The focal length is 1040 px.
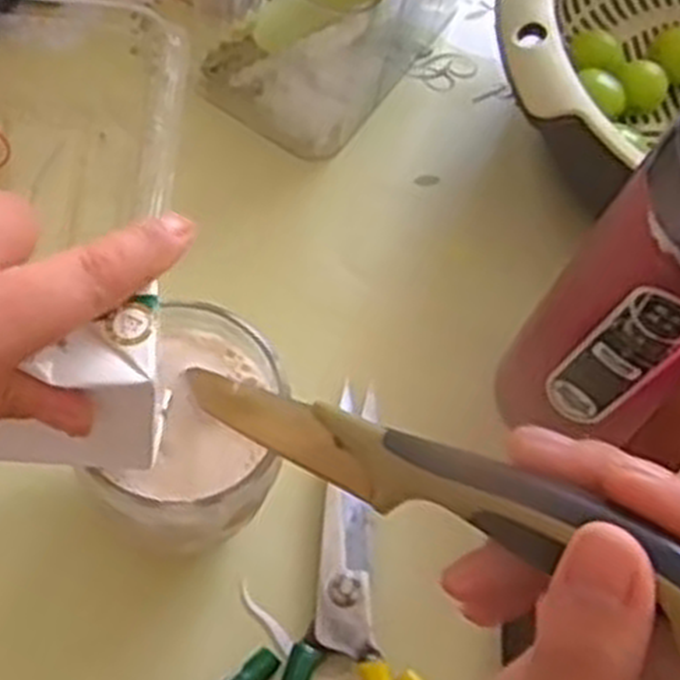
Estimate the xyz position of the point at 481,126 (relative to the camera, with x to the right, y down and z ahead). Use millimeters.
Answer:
(68, -106, 529)

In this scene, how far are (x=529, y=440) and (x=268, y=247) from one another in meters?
0.240

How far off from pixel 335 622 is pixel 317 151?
0.723ft

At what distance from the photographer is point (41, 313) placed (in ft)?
0.848

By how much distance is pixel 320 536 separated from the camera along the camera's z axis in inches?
16.45

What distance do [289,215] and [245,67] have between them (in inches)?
2.84

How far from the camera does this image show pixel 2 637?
0.402 m

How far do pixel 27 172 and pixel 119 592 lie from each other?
203 mm

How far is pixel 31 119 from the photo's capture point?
1.620 feet

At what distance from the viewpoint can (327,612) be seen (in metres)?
0.406

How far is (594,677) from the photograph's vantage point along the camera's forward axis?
23.0 centimetres

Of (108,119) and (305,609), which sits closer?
(305,609)

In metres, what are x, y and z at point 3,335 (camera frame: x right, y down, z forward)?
(-0.084, -0.001, 0.250)

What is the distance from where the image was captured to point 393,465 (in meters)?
0.294

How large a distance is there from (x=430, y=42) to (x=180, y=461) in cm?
28.5

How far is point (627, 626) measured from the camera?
22.8 centimetres

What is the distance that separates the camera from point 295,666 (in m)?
0.400

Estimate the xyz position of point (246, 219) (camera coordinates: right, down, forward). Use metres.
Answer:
(-0.045, -0.056, 0.485)

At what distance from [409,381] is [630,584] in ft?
0.727
